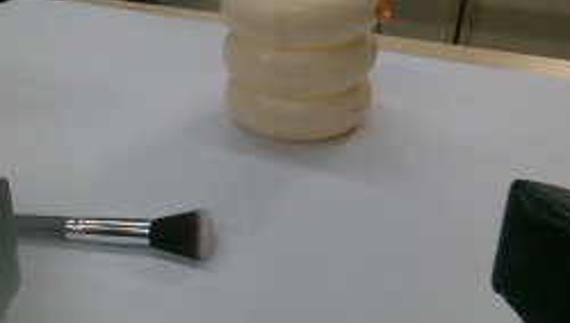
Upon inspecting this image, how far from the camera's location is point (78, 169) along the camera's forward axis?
0.303 meters

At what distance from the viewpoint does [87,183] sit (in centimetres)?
29.1

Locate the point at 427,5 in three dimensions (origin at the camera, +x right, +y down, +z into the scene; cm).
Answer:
(40.9, -45.8, 152.6)

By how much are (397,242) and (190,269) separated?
0.340 ft

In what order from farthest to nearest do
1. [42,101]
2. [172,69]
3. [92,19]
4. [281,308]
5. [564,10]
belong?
[564,10] > [92,19] > [172,69] > [42,101] > [281,308]

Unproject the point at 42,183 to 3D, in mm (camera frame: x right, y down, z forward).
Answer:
(-151, 14, 290)

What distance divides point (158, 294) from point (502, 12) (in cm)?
147.7

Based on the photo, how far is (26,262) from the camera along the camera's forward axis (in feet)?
0.763

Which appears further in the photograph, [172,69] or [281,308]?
[172,69]

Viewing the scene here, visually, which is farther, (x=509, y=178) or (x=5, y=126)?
(x=5, y=126)

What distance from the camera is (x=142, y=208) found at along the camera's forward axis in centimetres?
27.3

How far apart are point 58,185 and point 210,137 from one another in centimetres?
10.7

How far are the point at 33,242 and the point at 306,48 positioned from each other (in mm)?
189

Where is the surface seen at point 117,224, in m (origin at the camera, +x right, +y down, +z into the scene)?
(-0.086, 0.032, 0.244)

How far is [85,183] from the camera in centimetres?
29.1

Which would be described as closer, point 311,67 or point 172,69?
point 311,67

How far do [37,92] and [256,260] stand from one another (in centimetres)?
27.7

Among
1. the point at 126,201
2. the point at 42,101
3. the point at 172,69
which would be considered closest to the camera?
the point at 126,201

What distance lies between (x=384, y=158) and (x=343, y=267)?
10.4 cm

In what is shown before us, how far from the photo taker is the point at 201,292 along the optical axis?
223 millimetres

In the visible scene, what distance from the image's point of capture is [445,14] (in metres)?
1.520

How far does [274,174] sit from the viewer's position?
306 millimetres

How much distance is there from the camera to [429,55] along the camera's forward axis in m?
0.524
